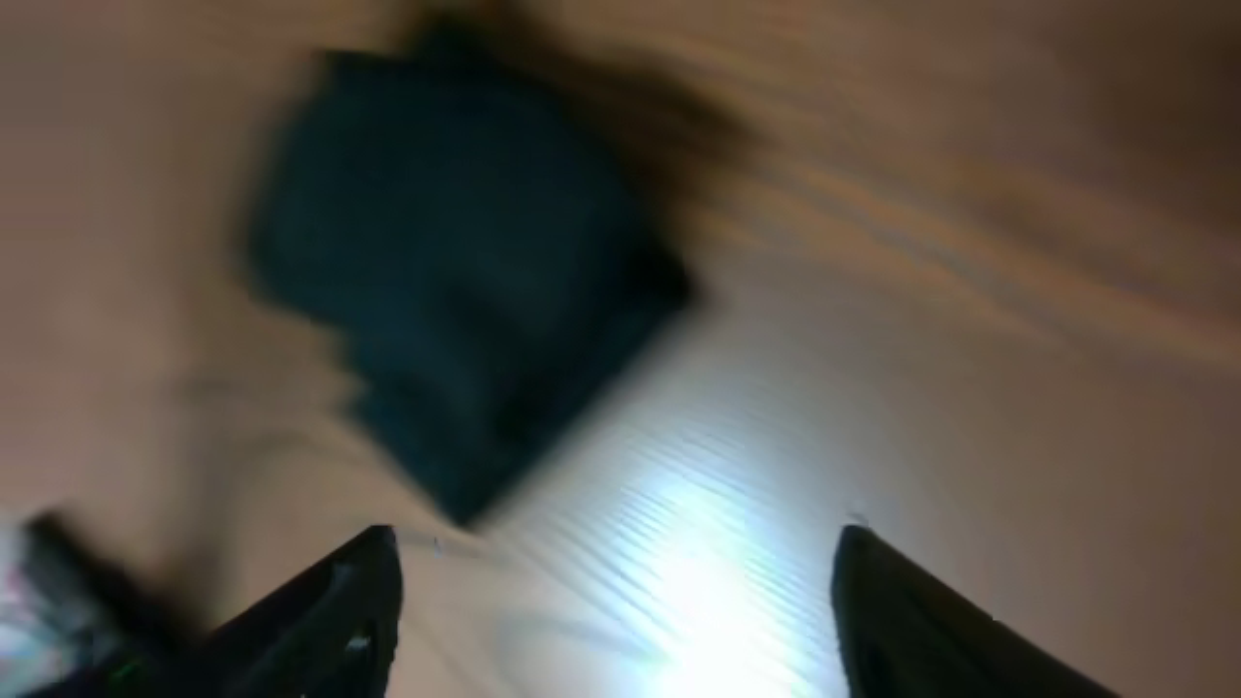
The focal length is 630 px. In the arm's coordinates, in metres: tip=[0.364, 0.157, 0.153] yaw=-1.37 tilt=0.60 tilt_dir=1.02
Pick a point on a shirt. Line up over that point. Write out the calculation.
Shirt: pixel (466, 291)
Spot straight below the gripper: (808, 426)
Gap right in the image ≈ -0.138 m
Gap up in the image ≈ 0.053 m
Image right, in the arm's axes = (cos(yaw), sin(yaw)) = (cos(-1.37), sin(-1.37)) = (0.199, -0.980)
Image up, in the arm's axes = (-sin(yaw), cos(yaw)) = (0.980, 0.199)
Move = gap right × image right + gap up × image up = -0.138 × (0.199, -0.980) + 0.053 × (0.980, 0.199) = (0.024, 0.146) m
New position = tip + move = (0.364, 0.157) + (0.024, 0.146) = (0.388, 0.303) m
Distance to move = √(0.024² + 0.146²) = 0.148 m
Lined up already (within 0.02 m)? 0.148 ≥ 0.02, so no
